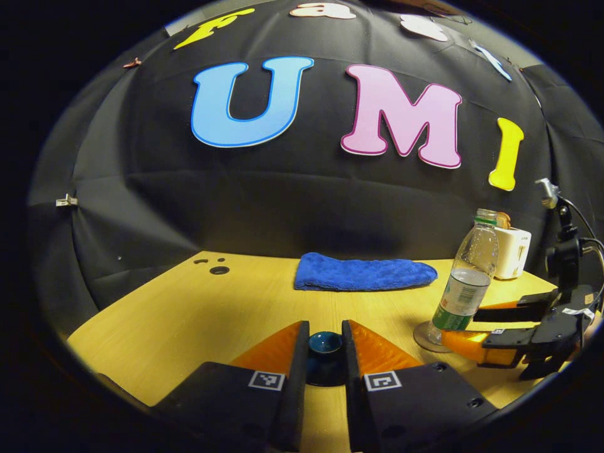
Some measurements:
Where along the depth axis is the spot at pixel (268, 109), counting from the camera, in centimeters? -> Approx. 38.1 centimeters.
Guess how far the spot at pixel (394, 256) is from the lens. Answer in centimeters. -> Approx. 52.6 centimeters.
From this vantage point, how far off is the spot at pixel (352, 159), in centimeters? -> Approx. 42.3 centimeters.
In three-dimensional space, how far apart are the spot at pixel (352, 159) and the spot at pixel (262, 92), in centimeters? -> Approx. 29.1 centimeters.
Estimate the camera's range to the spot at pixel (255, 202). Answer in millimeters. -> Approx. 494 millimeters.
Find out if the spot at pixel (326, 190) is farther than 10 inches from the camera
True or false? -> True.
